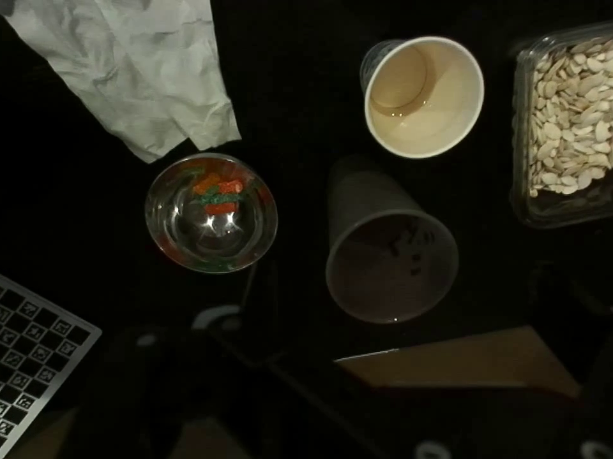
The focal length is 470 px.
**Question:** Could you check if the seed container at pixel <589, 115> is closer to the camera than 60 cm? Format: JSON
**Answer:** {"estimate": true}

**Question:** 20 cm: is the paper cup at pixel <426, 95> farther than that from the camera? Format: JSON
**Answer:** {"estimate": true}

**Question:** If I'm looking through this camera, how far away is the point at <11, 362>? Give it in cm. No need to be exact. Format: JSON
**Answer:** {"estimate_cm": 55}

**Question:** Let me know the depth of the point at <547, 250>. Give it in cm. No need to be exact. Format: JSON
**Answer:** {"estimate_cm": 54}

**Question:** From where the camera sits, does the point at <393, 189> lie nearer than the point at <472, 192>? Format: JSON
**Answer:** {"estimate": true}

**Question:** Checking: how far is the point at <350, 336> from my camera right now? Give it in cm. No need to be exact. Format: JSON
**Answer:** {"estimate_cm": 59}

**Question:** Is the point at <162, 201> more remote from the camera than the point at <428, 419>? Format: JSON
**Answer:** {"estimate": true}

**Question:** If you stretched a string from the seed container at pixel <589, 115> straight to the paper cup at pixel <426, 95>, how long would it be? Give it in cm. No need to be exact. Format: JSON
**Answer:** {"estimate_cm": 16}

